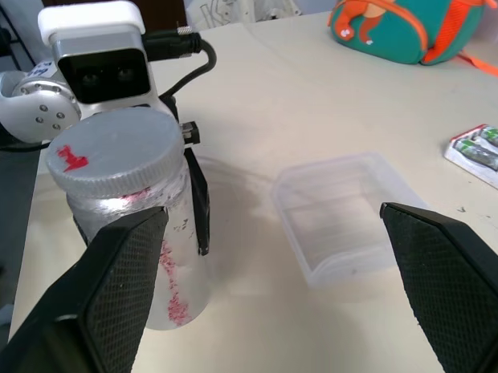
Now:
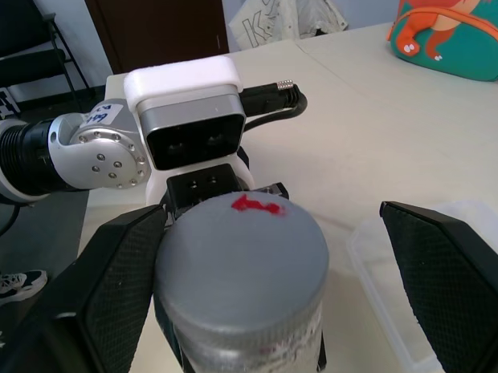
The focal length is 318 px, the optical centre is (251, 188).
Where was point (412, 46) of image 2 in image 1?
[348, 31]
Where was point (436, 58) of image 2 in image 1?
[368, 42]
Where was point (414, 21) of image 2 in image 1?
[349, 8]
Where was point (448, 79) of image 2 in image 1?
[377, 62]
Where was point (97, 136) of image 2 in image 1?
[38, 88]
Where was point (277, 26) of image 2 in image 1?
[234, 12]
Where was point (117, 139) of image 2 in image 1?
[58, 92]
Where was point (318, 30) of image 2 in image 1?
[273, 17]
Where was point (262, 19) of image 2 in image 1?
[220, 5]
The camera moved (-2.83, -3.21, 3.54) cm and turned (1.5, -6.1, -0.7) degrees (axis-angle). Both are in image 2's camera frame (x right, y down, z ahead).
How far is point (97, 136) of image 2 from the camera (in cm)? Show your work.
In image 1: (38, 88)
Lens distortion: small
With the camera's turn undone = (38, 88) rotated by (-1.5, 6.1, 0.7) degrees = (86, 101)
Parallax in y = 101 − 136 = -35 px
Pixels from centre = 101 − 188 = -87 px
Depth = (focal length × move down − pixels from centre × move ahead) / parallax = (318 × (-3.21) − (-87) × 3.54) / (-35) = (-1020.78 − (-307.98)) / (-35) = -712.8 / (-35) = 20.4 cm
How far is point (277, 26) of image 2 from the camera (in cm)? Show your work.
In image 1: (234, 12)
Lens distortion: small
With the camera's turn undone = (234, 12) rotated by (-1.5, 6.1, 0.7) degrees = (270, 23)
Parallax in x = 270 − 277 = -7 px, too small to triangulate
Depth by eye ≈ 127.5 cm
